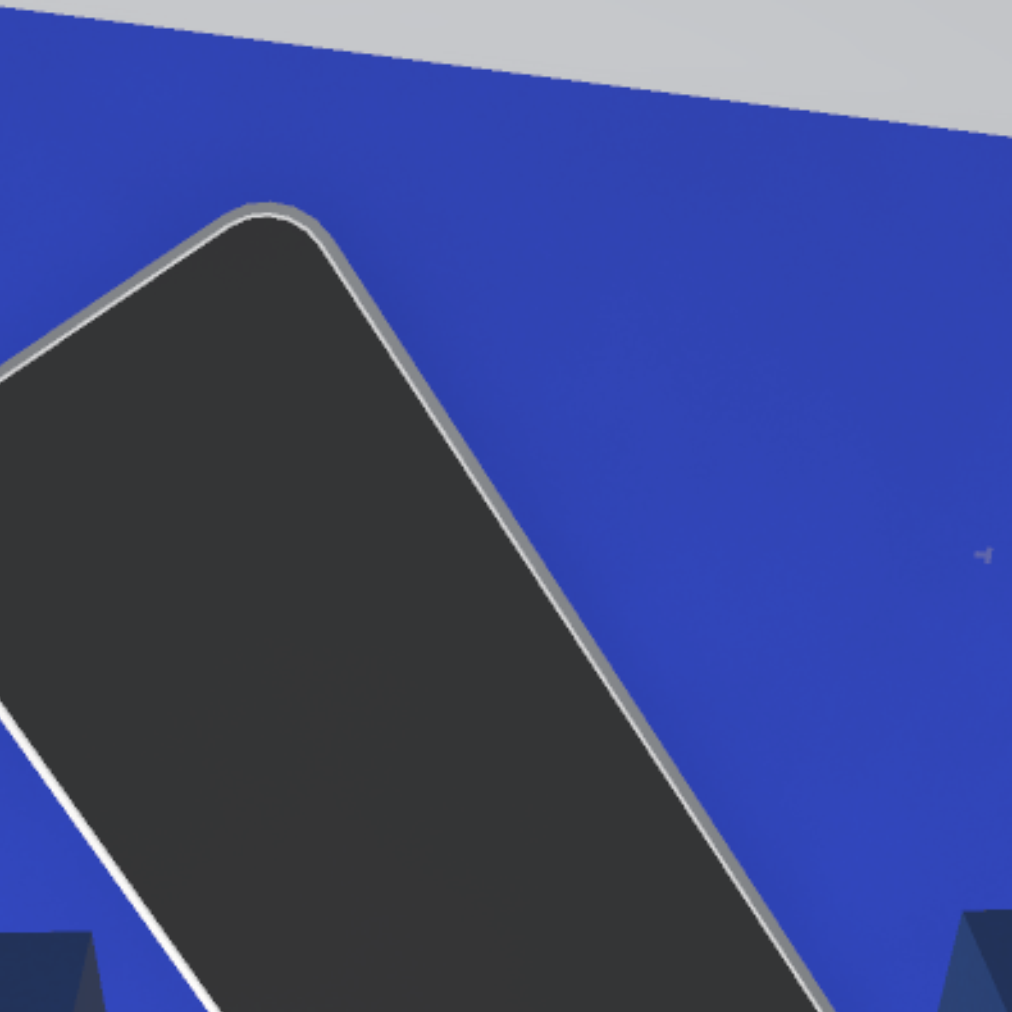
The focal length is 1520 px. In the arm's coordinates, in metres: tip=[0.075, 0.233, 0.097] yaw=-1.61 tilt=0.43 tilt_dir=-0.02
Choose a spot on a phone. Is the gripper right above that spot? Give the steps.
Phone: pixel (354, 741)
Spot straight below the gripper: (490, 788)
Error right in the picture ≈ -0.018 m
Error up in the picture ≈ 0.006 m
Picture right, in the arm's axes = (cos(yaw), sin(yaw)) = (cos(-1.61), sin(-1.61)) = (-0.039, -0.999)
Picture up, in the arm's axes = (-sin(yaw), cos(yaw)) = (0.999, -0.039)
Move = error right · picture right + error up · picture up = -0.018 · (-0.039, -0.999) + 0.006 · (0.999, -0.039) = (0.007, 0.018) m
Target = tip + move = (0.075, 0.233) + (0.007, 0.018) = (0.082, 0.251) m
Length of the move = √(0.007² + 0.018²) = 0.019 m
Lined up (within 0.02 m)? 0.019 < 0.02, so yes
